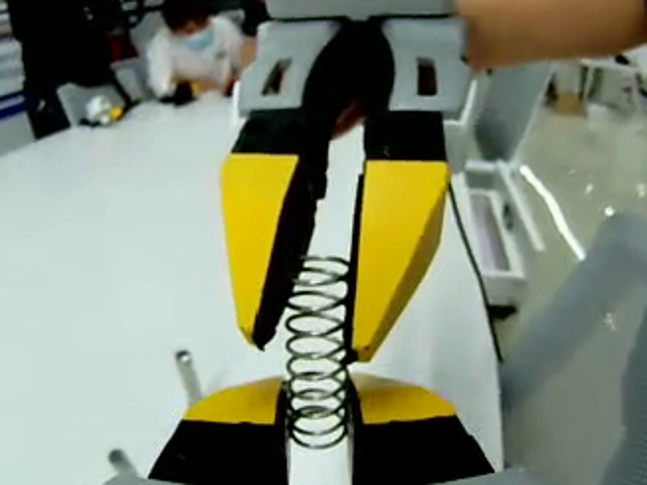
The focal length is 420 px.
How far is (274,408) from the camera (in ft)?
0.30

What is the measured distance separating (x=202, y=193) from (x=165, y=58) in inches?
44.86

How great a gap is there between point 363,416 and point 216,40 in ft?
5.95

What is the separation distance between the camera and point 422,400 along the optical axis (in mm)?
92

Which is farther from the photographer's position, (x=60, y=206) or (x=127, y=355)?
(x=60, y=206)

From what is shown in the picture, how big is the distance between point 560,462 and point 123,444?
12.09 inches

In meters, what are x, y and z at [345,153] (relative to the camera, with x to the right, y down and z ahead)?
(0.044, -0.178, 0.829)

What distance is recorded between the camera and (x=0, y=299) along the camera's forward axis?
387 millimetres

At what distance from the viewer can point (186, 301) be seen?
414mm

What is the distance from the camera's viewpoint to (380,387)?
0.329 ft

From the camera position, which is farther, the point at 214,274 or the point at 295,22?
the point at 214,274

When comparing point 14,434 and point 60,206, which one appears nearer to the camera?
point 14,434

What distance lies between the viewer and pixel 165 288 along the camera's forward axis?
0.43m

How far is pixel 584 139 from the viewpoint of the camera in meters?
3.46

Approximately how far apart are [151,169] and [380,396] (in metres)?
0.78

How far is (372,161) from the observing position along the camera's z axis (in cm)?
10.3

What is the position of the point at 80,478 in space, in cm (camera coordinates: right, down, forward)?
(-16.4, 17.3, 22.5)

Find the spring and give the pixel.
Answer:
[319, 351]
